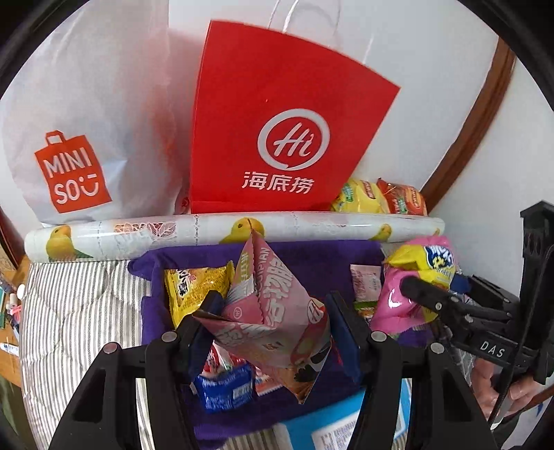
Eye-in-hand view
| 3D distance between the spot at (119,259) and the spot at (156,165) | 12.6 centimetres |
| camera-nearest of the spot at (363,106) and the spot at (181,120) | the spot at (363,106) |
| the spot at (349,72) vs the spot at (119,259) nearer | the spot at (349,72) |
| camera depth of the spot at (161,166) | 21.3 centimetres |
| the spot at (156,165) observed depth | 20.4 centimetres |
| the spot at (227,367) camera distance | 18.1 centimetres |
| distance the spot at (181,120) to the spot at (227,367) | 31.0 centimetres |
